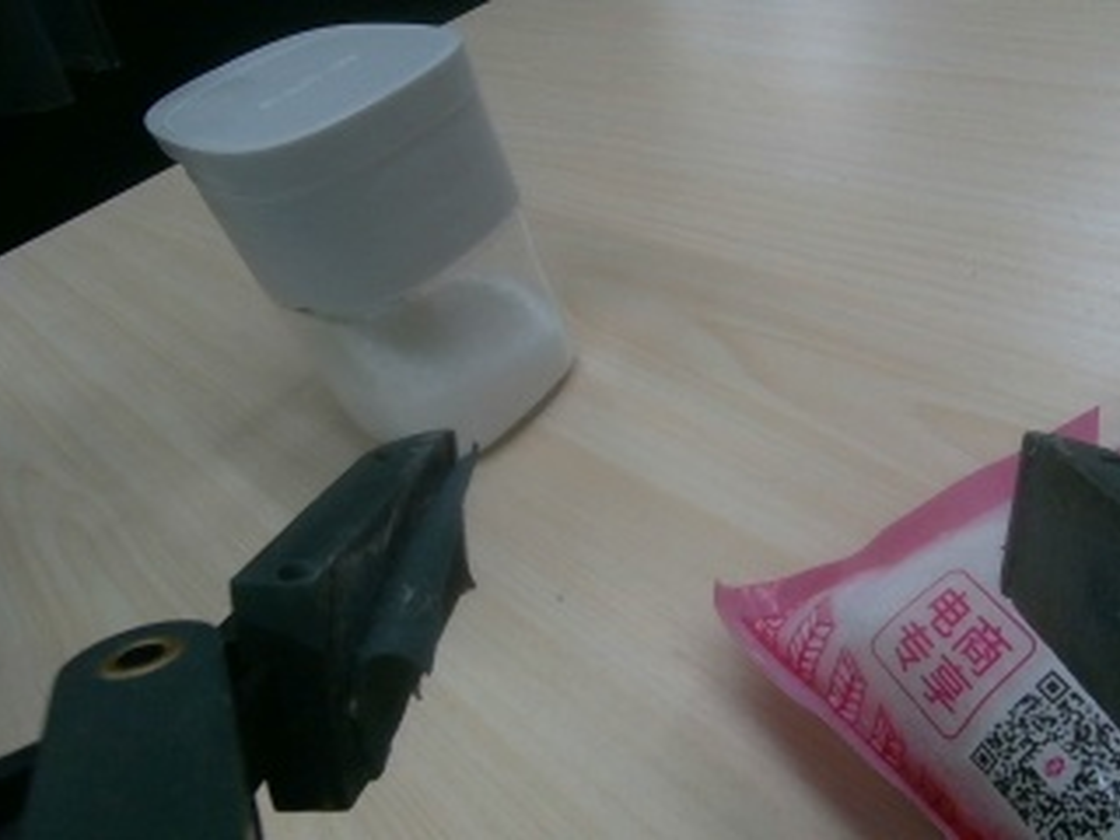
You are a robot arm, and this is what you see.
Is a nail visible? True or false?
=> False
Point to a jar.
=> (379, 225)
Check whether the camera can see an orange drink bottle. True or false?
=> False
